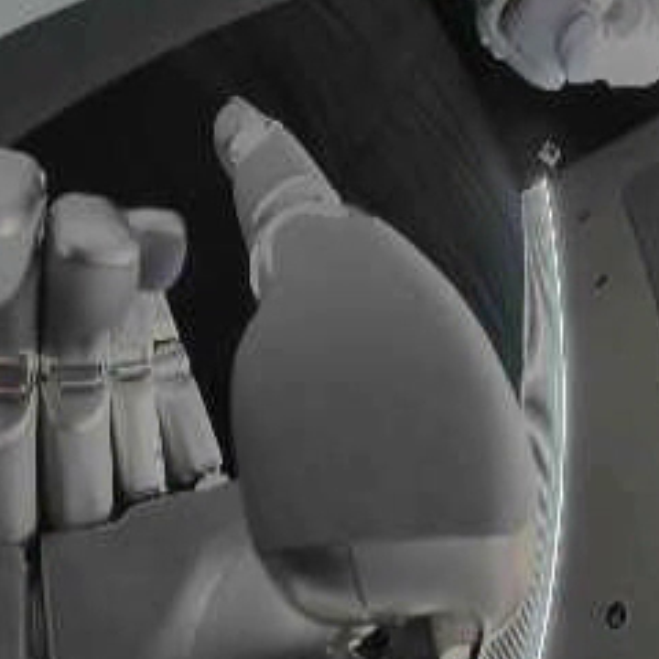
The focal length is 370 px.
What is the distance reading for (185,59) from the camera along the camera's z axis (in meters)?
0.730

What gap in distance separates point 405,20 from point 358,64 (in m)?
0.683

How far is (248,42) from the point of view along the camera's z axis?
88.6 cm

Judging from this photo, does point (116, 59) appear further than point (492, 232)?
No

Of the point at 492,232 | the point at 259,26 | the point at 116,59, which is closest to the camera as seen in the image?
the point at 116,59

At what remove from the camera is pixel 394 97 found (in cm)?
143.8

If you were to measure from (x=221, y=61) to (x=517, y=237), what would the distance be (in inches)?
92.31

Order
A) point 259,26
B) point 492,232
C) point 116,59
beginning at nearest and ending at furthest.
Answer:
point 116,59
point 259,26
point 492,232

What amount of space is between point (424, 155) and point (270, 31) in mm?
848

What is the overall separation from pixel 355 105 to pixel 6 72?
1233 mm

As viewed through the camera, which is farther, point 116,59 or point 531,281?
point 531,281

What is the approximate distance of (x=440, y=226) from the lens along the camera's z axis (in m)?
1.588

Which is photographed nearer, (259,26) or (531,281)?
(259,26)

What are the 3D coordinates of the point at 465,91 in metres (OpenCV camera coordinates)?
(0.937, -1.173, 2.163)

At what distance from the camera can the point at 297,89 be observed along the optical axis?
101.2cm

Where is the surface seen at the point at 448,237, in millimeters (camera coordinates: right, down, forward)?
(546, -316, 1638)

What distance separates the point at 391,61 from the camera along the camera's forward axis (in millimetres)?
1474

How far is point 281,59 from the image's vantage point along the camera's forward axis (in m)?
0.974

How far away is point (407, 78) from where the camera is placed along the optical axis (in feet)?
5.155

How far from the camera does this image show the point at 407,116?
1.502 meters

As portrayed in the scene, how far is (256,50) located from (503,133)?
2.371 metres

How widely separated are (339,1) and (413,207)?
722 millimetres

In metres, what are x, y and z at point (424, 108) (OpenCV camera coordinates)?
(0.486, -0.817, 1.640)
